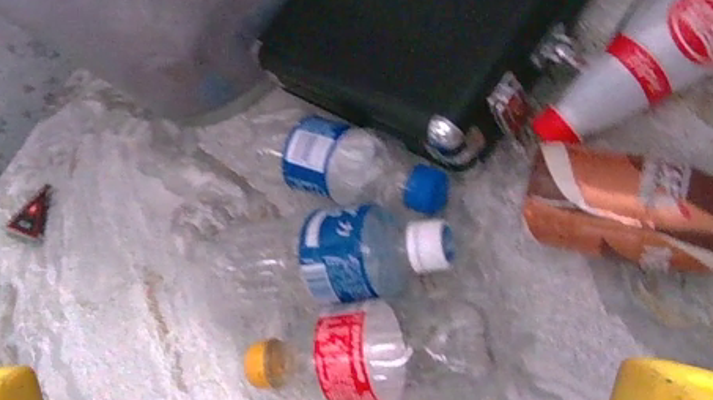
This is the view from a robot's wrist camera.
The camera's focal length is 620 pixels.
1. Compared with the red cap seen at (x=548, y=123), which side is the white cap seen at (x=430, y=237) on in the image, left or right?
left
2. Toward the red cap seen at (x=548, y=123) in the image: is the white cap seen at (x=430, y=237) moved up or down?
up
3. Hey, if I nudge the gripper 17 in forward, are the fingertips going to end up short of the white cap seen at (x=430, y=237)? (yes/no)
No
